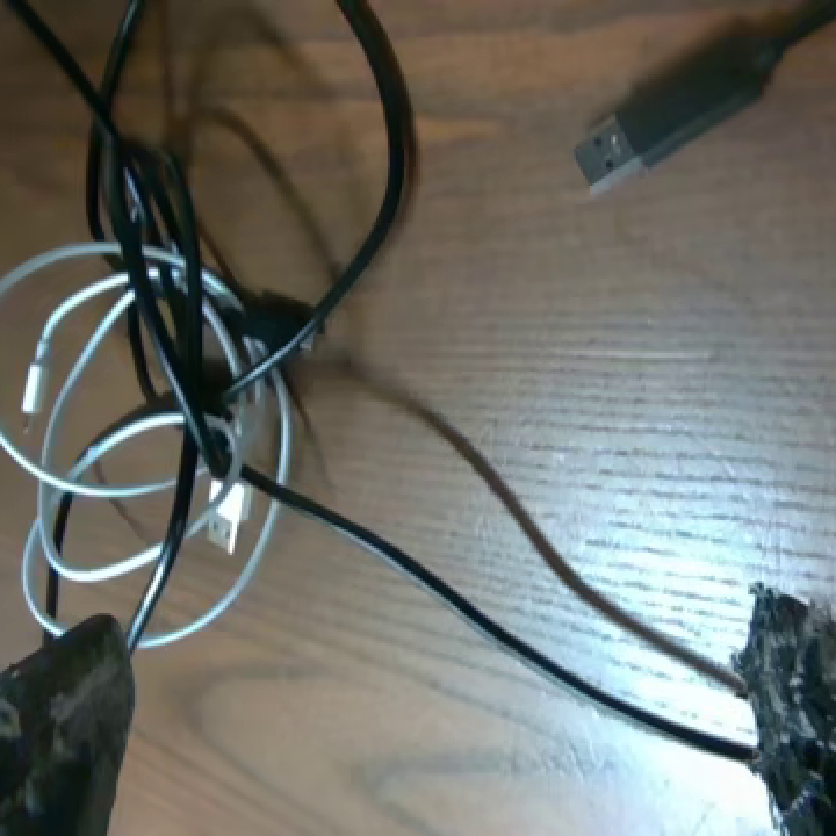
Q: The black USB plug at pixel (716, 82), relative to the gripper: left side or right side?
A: right
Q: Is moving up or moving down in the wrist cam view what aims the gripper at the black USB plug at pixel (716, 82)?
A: up
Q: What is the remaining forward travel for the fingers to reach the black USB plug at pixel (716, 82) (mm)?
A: 104
